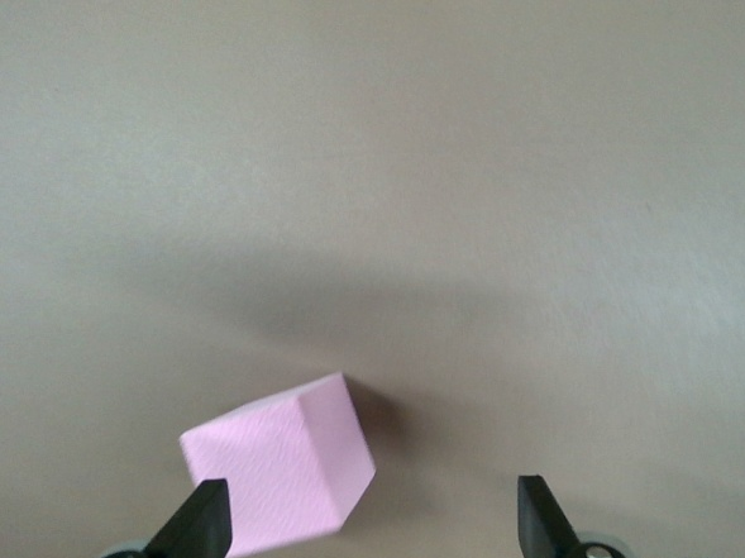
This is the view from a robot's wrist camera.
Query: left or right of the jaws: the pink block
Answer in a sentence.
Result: In this image, the pink block sits on the gripper's left.
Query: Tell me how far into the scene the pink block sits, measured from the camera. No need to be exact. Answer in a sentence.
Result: The distance from the camera to the pink block is 211mm.
